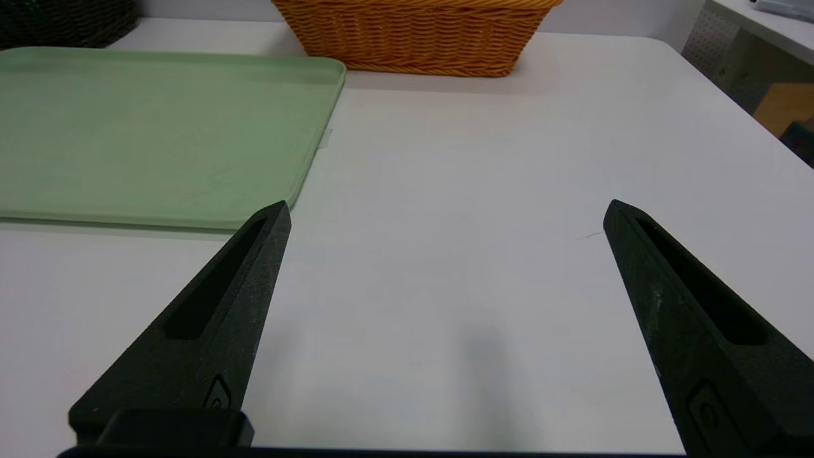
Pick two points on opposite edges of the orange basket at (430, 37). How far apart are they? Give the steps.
True span ≈ 23.6 cm
Opposite edges: (297, 38), (530, 38)
Span in the image = 530 - 297 = 233 px
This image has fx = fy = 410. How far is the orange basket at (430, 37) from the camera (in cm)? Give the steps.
Distance = focal length · true span / span in the image = 410 · 23.6 / 233 = 41.5 cm
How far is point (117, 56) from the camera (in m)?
0.452
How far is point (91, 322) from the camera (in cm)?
21.4
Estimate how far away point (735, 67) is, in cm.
80.2
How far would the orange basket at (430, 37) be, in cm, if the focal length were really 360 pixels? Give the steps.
Distance = focal length · true span / span in the image = 360 · 23.6 / 233 = 36.5 cm
